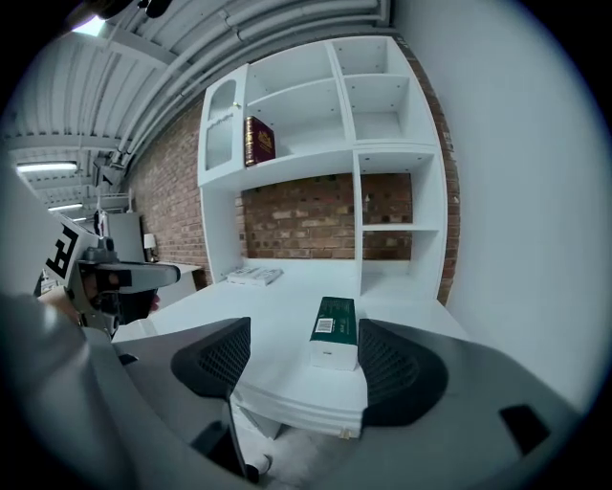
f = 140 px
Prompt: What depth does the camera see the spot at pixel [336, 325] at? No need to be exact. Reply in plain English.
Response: From where the picture was taken, the spot at pixel [336, 325] is about 26 cm away.

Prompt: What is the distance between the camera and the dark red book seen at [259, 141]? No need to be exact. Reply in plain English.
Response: The estimated depth of the dark red book seen at [259, 141] from the camera is 51 cm.

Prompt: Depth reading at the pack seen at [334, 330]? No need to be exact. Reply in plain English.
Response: In camera coordinates, the pack seen at [334, 330] has a depth of 24 cm.

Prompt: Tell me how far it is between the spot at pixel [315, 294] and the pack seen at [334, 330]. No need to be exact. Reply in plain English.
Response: The estimated distance from the pack seen at [334, 330] to the spot at pixel [315, 294] is 30 cm.

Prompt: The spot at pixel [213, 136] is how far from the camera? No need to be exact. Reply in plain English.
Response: The distance between the lens and the spot at pixel [213, 136] is 52 cm.

